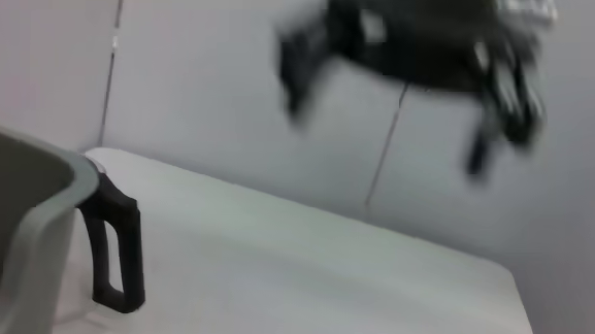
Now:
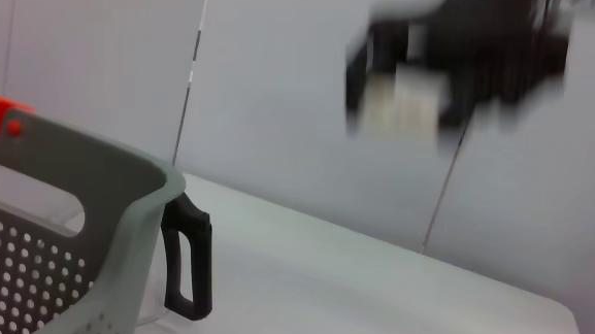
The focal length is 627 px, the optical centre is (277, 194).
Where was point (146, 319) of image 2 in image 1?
[73, 314]
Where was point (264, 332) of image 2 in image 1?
[203, 318]
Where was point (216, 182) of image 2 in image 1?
[148, 157]
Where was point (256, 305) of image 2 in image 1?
[193, 289]
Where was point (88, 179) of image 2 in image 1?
out of view
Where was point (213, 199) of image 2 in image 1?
[146, 175]
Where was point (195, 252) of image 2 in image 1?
[123, 241]
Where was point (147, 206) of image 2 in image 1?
[50, 213]
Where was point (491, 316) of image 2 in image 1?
[432, 283]
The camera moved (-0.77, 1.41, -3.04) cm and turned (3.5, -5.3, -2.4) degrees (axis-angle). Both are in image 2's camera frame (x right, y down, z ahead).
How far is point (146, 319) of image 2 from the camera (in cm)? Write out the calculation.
In image 1: (73, 314)
Lens distortion: small
Without the rotation = (73, 314) rotated by (-3.5, 5.3, 2.4) degrees = (128, 343)
Parallax in y = 343 - 319 = 24 px
Pixels from centre = 343 - 194 = 149 px
Depth = (focal length × move down - pixels from centre × move ahead) / parallax = (627 × 1.41 - 149 × (-3.04)) / 24 = (884.07 - (-452.96)) / 24 = 1337.03 / 24 = 55.7 cm
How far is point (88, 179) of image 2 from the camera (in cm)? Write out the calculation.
In image 1: out of view, so can't triangulate
Estimated depth ≈ 35.7 cm
